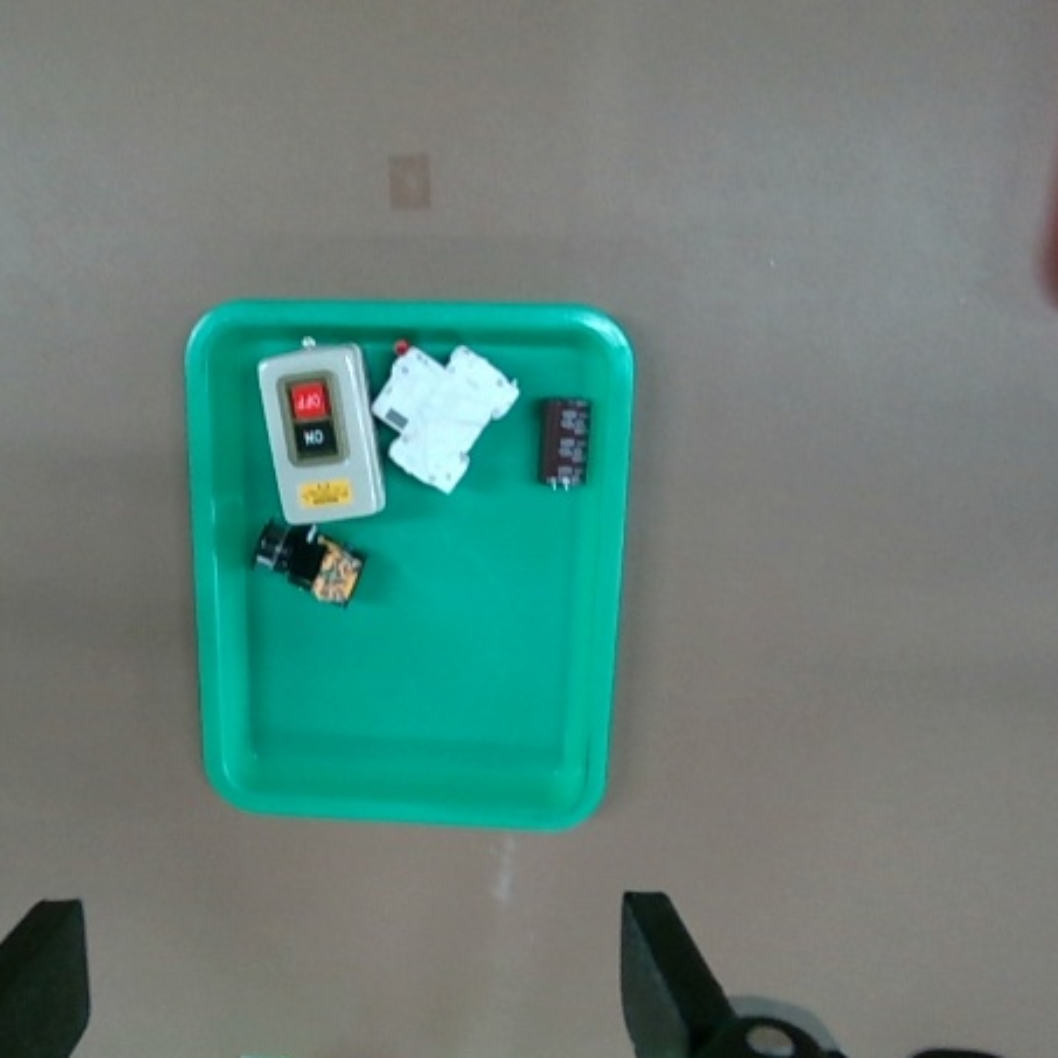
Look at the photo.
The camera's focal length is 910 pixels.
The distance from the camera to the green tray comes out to 62.0cm.
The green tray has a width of 26.4cm.
